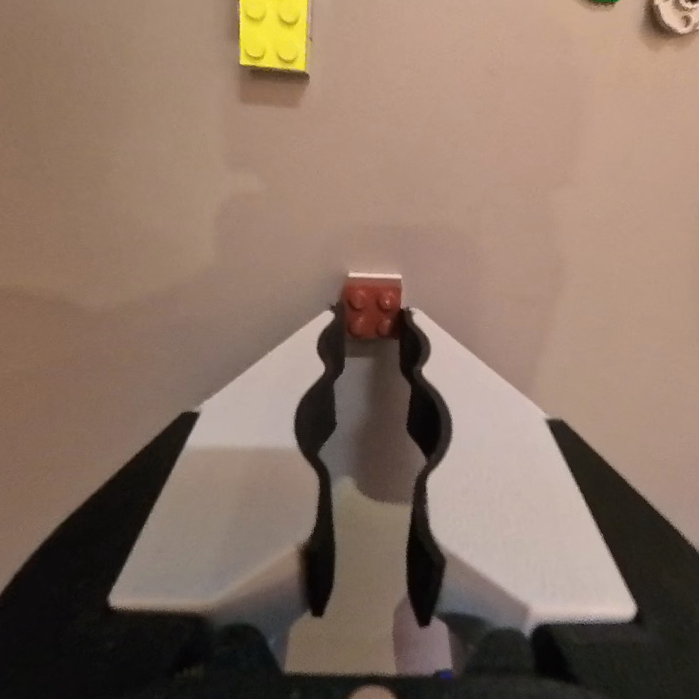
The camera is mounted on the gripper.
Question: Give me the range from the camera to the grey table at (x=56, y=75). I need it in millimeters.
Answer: 146

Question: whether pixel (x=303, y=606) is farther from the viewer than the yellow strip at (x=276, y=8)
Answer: Nope

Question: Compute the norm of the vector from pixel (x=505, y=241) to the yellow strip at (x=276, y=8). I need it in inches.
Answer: 3.3

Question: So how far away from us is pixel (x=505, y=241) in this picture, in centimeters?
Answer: 15.1

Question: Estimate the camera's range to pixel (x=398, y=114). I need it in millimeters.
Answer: 141

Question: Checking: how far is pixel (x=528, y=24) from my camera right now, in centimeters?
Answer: 13.1

